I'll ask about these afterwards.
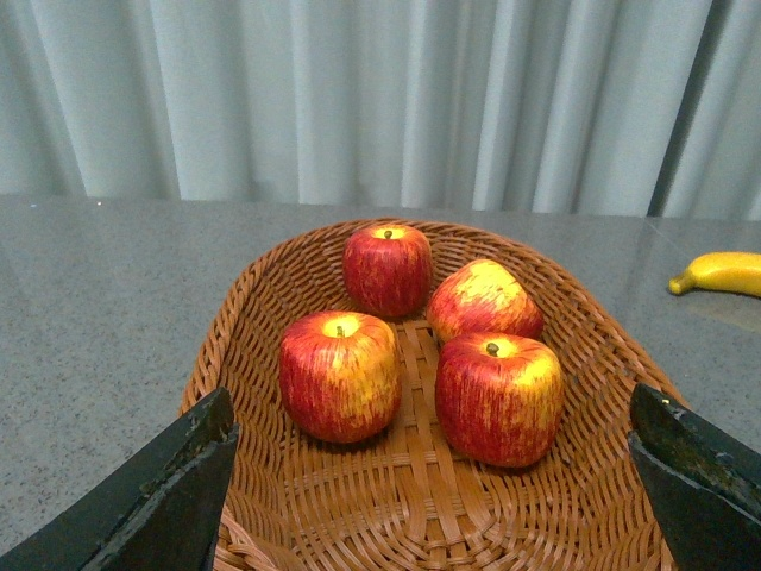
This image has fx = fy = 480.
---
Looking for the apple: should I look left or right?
right

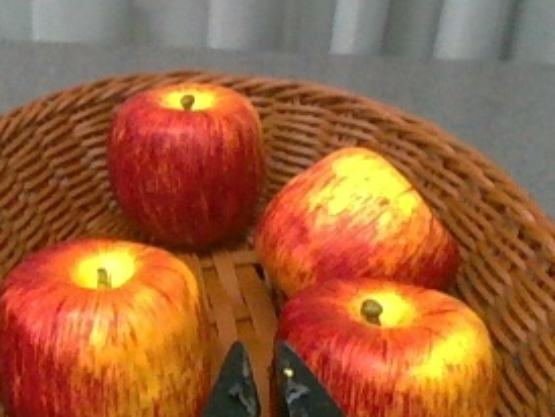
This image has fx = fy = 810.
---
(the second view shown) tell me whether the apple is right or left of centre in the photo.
left

